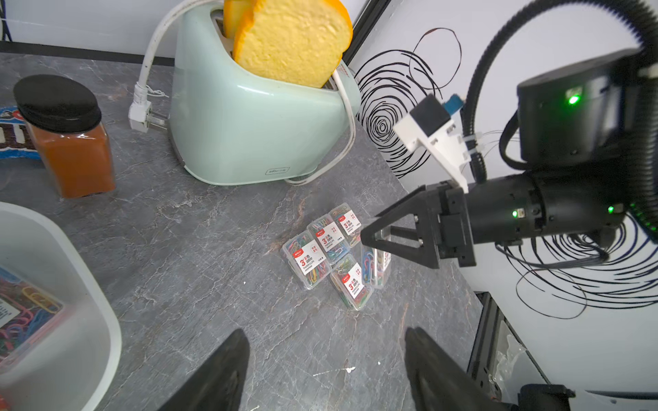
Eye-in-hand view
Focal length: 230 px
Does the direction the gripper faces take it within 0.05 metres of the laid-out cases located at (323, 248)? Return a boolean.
false
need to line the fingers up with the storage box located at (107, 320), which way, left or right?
left
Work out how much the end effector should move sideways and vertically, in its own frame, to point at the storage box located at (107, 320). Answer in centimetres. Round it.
left: 16 centimetres, down: 5 centimetres
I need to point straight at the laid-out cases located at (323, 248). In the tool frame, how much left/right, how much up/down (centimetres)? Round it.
left: 1 centimetre and down: 12 centimetres
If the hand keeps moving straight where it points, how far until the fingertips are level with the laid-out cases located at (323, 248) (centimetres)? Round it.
23 centimetres
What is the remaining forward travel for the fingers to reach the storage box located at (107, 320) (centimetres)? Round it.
5 centimetres
